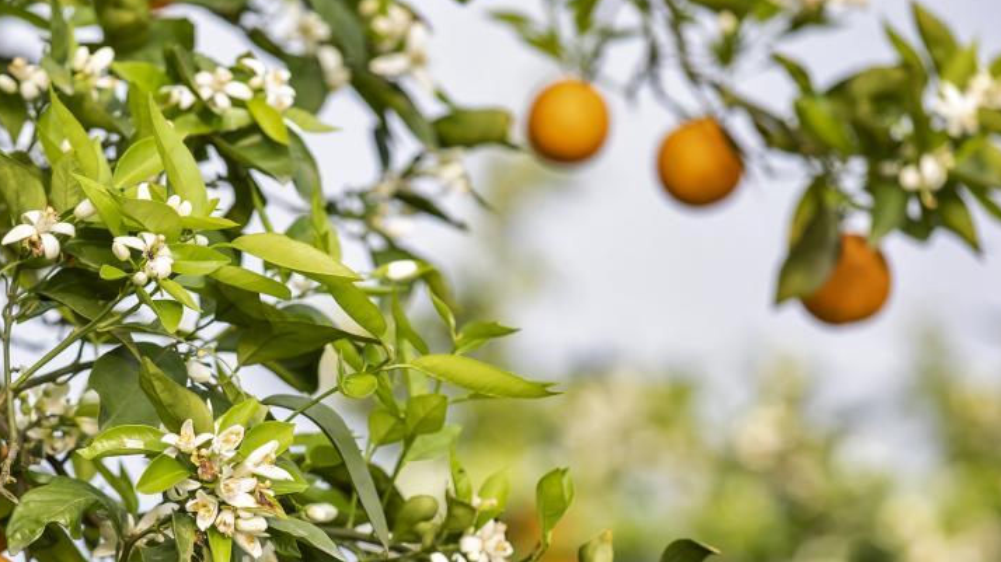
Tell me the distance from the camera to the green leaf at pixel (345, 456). Depth: 1.39 meters.
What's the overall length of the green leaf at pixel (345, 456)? It measures roughly 0.09 meters.
